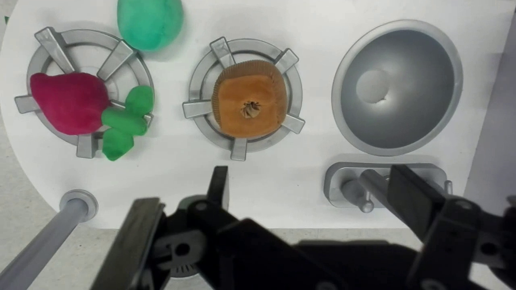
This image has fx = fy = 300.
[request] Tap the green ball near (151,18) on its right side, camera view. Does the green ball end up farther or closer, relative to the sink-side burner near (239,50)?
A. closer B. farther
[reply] B
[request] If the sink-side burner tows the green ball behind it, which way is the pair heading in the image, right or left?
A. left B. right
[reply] B
